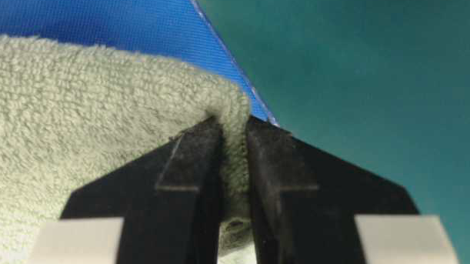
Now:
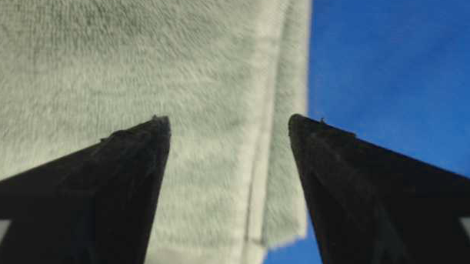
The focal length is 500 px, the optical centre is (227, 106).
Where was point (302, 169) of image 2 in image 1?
on the gripper
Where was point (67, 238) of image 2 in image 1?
on the gripper
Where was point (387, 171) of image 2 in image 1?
on the gripper
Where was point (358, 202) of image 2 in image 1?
on the gripper
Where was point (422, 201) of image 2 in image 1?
on the gripper
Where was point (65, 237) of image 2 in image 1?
on the gripper
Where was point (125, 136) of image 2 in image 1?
on the gripper
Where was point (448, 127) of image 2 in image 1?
out of view
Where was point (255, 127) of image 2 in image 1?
out of view
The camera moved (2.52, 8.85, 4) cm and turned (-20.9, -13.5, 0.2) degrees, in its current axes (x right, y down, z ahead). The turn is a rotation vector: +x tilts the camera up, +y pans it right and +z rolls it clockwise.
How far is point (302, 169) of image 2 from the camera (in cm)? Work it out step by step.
In image 1: it moves with the camera, so can't triangulate
Depth ≈ 14.4 cm
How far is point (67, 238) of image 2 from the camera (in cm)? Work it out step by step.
In image 1: it moves with the camera, so can't triangulate
Depth ≈ 7.7 cm
